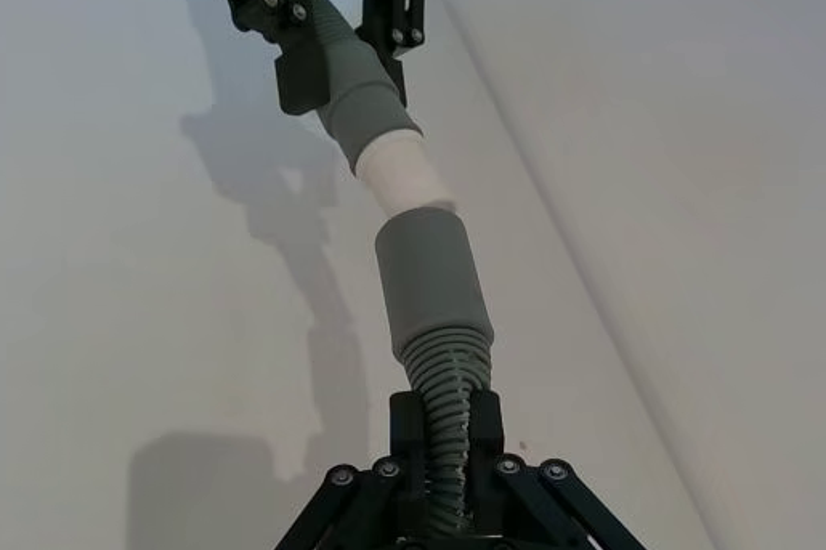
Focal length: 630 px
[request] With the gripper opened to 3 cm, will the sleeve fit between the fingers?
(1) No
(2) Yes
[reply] 2
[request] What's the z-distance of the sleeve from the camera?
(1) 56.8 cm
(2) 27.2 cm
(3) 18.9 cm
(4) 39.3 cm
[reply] 3
